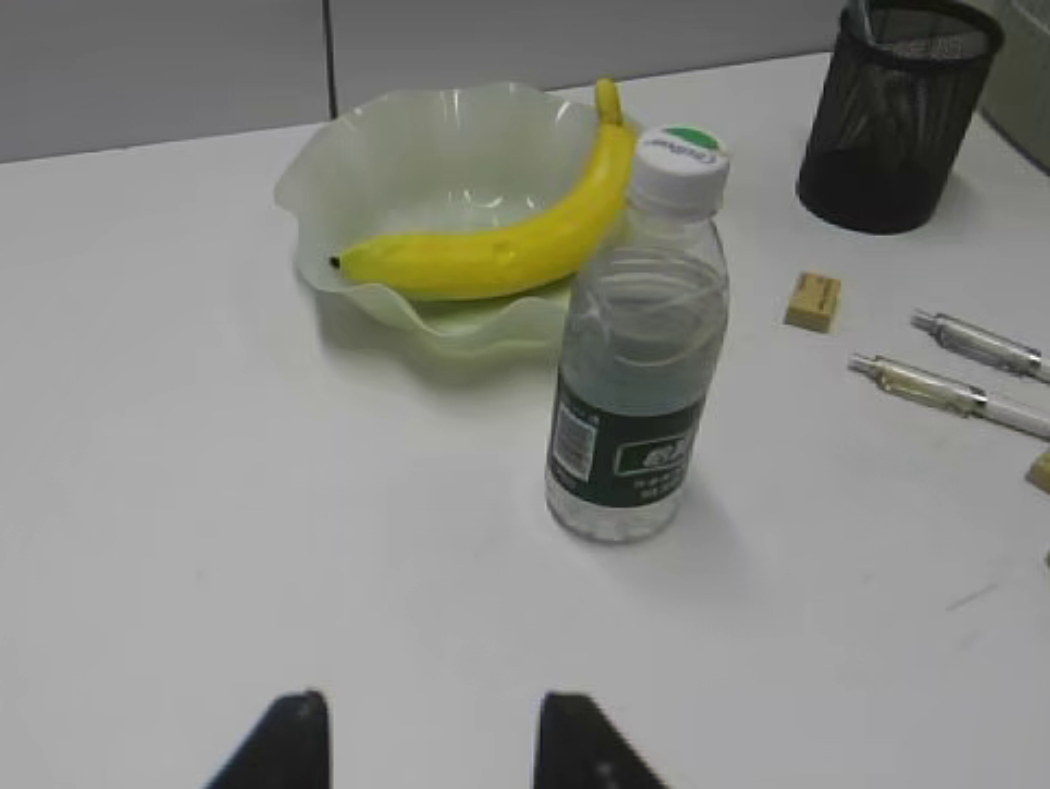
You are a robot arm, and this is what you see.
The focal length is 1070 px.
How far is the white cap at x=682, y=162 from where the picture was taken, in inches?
13.6 inches
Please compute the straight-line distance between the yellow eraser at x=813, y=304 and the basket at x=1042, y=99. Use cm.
22.7 centimetres
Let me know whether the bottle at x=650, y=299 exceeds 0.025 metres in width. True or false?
true
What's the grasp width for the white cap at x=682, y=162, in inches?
1.2 inches
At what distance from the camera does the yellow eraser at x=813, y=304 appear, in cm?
54.7 centimetres
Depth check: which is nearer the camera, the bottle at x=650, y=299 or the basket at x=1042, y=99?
the bottle
